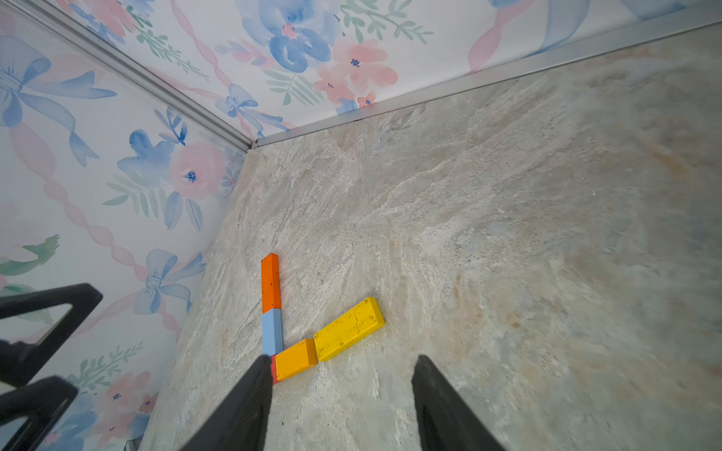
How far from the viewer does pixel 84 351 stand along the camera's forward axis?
1.675 feet

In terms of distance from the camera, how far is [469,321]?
0.222 m

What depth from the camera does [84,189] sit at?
0.502 m

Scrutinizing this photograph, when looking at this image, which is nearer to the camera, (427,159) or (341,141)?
(427,159)

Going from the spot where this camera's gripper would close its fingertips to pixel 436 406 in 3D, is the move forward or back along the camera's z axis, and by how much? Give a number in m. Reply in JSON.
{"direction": "back", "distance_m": 0.023}

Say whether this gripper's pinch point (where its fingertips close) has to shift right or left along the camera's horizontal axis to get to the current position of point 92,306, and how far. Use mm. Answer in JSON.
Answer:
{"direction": "left", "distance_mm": 169}

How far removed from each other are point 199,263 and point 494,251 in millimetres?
675

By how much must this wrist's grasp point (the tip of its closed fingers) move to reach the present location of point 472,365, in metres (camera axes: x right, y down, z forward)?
(0.106, 0.059, 0.115)

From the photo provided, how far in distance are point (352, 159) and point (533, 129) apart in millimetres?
226

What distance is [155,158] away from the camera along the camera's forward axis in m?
0.582

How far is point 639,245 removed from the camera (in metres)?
0.173

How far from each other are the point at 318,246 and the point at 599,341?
300 mm

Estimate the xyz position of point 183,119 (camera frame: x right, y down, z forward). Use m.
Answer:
(-0.393, -0.242, 0.617)

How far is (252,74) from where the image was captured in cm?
46.0

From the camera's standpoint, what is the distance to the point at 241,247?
1.728ft

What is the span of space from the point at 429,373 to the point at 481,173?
23.0cm

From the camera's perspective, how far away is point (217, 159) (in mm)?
680

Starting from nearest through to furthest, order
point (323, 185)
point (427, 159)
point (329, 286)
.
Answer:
1. point (427, 159)
2. point (329, 286)
3. point (323, 185)

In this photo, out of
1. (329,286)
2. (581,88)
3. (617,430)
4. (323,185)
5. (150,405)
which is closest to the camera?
(617,430)

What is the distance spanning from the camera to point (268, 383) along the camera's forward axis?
89 millimetres

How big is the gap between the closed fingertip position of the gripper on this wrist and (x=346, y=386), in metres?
0.215

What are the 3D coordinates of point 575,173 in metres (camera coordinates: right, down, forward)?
(0.191, -0.040, 0.208)

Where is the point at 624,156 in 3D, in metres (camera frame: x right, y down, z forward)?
(0.213, -0.049, 0.192)

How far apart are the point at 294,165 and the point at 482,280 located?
1.262ft

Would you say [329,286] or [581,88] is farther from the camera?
[329,286]

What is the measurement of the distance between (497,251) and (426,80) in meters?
0.247

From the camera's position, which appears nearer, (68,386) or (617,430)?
(68,386)
